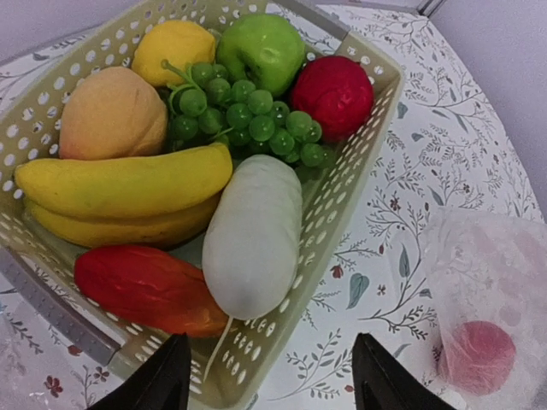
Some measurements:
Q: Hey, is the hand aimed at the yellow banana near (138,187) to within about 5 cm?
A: Nope
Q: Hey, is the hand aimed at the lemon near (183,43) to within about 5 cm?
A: Nope
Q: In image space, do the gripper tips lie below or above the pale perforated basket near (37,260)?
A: Below
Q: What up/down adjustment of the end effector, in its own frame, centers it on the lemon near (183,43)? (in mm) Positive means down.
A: -112
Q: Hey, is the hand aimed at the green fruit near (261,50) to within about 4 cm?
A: Nope
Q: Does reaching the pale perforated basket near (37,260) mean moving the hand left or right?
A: left
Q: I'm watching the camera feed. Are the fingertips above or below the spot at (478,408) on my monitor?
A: Above
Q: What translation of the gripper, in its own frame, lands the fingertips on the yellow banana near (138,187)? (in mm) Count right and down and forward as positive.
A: [-73, -30, 74]
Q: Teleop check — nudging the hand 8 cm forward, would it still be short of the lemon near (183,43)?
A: Yep
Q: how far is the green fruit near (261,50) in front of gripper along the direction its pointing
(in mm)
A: 174
